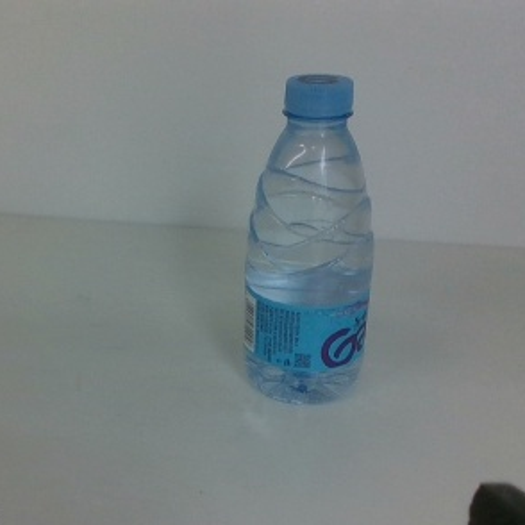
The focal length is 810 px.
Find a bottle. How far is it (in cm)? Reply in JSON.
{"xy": [309, 220], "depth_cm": 37.9}
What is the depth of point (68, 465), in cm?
39.1
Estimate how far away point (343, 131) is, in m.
0.374
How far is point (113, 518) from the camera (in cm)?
35.8
